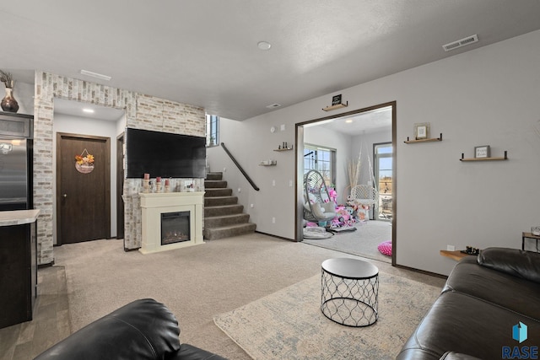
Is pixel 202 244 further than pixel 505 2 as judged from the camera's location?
Yes

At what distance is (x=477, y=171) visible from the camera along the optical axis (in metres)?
2.82

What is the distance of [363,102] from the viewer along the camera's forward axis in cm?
383

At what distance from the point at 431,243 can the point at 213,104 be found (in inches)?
171

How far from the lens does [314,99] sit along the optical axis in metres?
4.57

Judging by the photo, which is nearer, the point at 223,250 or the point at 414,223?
the point at 414,223

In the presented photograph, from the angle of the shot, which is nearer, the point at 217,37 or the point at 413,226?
the point at 217,37

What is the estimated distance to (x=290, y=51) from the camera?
287cm

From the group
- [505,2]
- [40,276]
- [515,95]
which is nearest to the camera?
[505,2]

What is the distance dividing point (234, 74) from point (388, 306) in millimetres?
3372

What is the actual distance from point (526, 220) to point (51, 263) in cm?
586

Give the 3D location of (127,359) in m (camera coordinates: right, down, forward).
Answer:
(-0.44, 0.55, 0.76)

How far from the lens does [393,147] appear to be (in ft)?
11.5

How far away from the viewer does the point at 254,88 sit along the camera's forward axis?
4090mm

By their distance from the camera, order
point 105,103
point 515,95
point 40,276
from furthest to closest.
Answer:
1. point 105,103
2. point 40,276
3. point 515,95

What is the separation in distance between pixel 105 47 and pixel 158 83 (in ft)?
3.56

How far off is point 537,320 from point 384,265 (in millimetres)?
2321

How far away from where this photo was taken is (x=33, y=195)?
135 inches

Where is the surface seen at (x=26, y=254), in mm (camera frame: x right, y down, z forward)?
(-2029, 619, 2064)

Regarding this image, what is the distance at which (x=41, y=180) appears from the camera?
3.48 m

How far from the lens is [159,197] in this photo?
4.27m

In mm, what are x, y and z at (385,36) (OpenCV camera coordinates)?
(1196, -1489, 2572)

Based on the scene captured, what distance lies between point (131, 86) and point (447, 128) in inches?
182
